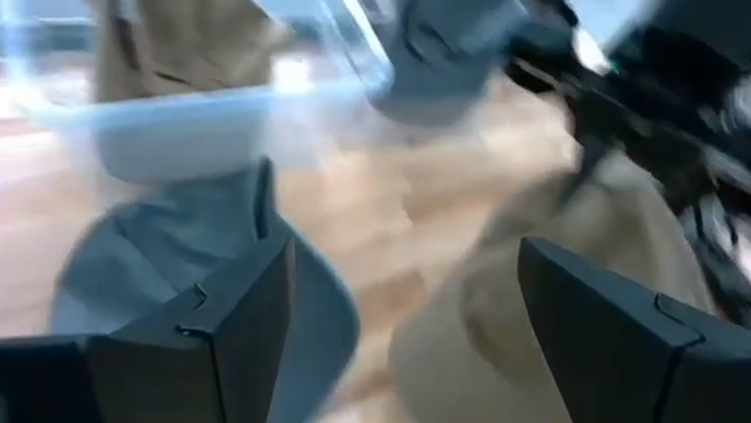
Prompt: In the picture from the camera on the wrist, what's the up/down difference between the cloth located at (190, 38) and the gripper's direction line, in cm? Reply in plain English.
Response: About 4.1 cm up.

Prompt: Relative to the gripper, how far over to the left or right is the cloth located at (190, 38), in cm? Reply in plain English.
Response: From here, 19.0 cm to the left.

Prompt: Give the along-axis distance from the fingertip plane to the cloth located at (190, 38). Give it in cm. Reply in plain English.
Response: About 33.2 cm, forward only.

